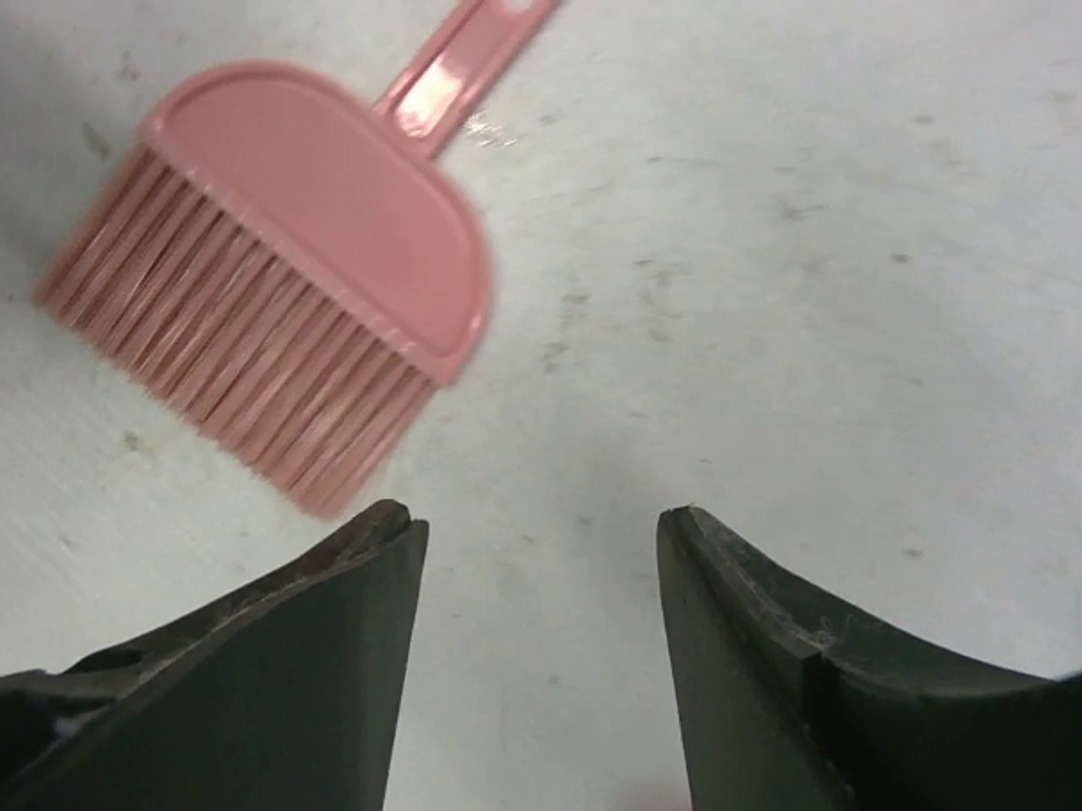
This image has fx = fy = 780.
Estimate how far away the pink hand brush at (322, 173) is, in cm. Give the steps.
True size ≈ 11.3 cm
Endpoints: (195, 77), (488, 298)
Apparent size = sqrt((488 - 195)^2 + (298 - 77)^2) = 367 px
Distance = focal length * true size / apparent size = 780 * 11.3 / 367 = 24.0 cm
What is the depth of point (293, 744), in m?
0.079
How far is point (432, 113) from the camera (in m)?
0.245
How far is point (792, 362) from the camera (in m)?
0.266
